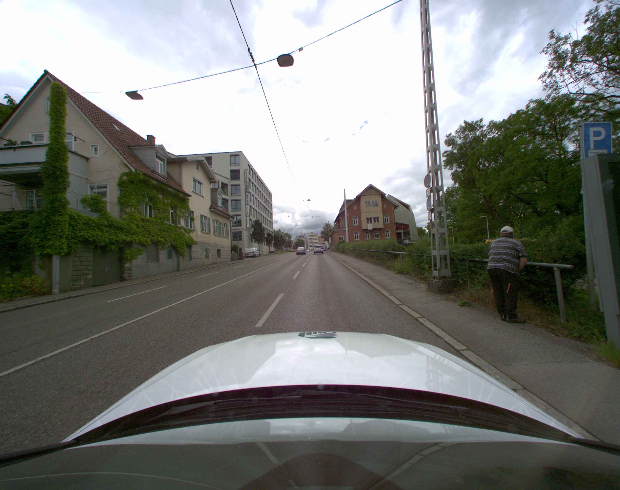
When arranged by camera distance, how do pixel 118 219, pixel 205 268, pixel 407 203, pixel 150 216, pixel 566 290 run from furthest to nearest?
pixel 407 203, pixel 205 268, pixel 150 216, pixel 118 219, pixel 566 290

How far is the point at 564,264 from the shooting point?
4.05 m

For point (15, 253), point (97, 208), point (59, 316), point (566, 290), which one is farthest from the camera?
point (97, 208)

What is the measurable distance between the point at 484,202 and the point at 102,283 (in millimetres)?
42891

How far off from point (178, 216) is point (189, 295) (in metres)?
14.6

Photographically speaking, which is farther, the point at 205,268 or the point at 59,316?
the point at 205,268

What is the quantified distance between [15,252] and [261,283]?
34.3 feet

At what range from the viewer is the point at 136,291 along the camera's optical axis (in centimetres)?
988

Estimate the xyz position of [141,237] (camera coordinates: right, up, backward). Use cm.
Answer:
(-1140, 37, -1531)

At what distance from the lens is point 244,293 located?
7.64 meters

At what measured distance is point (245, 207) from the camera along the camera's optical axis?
5282 centimetres

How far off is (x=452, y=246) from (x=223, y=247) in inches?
1070

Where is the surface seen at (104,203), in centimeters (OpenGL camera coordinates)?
(-1321, 246, -1462)

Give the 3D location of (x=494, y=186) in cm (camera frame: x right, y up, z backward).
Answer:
(1889, 597, -2436)

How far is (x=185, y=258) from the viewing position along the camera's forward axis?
20.8 m

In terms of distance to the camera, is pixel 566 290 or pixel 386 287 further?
pixel 386 287

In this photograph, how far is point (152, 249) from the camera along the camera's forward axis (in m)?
16.8

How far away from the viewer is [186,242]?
20680 millimetres

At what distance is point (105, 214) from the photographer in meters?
12.8

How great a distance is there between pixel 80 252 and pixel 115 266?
2.43m

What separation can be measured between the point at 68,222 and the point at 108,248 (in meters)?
2.40

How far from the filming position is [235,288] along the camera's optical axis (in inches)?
347

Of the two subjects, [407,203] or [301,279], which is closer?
[301,279]
